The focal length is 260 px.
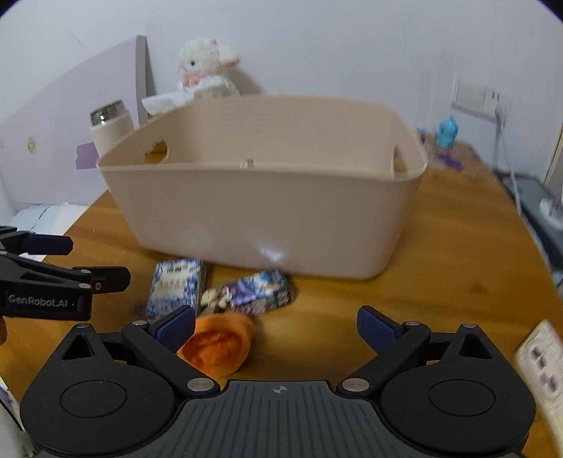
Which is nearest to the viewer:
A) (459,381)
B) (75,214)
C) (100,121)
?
(459,381)

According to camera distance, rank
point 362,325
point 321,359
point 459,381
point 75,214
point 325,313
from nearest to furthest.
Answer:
point 459,381 < point 362,325 < point 321,359 < point 325,313 < point 75,214

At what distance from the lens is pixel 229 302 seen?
8.11 inches

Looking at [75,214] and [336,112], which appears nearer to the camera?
[336,112]

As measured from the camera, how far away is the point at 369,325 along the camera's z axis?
11.4 centimetres

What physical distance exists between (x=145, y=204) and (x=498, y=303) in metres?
0.358

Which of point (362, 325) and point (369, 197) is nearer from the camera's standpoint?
point (362, 325)

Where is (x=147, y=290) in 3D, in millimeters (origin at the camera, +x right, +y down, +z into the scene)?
(-133, 42, 239)

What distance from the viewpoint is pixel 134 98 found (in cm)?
54.2

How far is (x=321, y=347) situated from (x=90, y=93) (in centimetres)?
90.3

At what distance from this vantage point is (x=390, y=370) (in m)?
0.063

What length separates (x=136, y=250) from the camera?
11.07 inches

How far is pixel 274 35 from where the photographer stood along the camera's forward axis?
0.452m

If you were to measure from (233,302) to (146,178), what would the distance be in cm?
11.8

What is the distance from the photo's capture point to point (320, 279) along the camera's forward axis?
0.240 metres

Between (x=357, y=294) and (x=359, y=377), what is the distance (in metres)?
0.172

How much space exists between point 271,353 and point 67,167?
1.051 metres

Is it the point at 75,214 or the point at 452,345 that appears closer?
the point at 452,345

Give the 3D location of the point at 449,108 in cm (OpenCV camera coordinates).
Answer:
(40.4, -33.0, 46.1)

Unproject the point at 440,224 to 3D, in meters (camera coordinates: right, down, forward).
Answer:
(0.203, -0.029, 0.287)

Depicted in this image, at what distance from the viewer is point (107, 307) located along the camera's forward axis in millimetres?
224

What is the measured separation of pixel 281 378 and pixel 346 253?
10.6 centimetres

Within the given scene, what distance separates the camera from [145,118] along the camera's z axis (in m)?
0.599
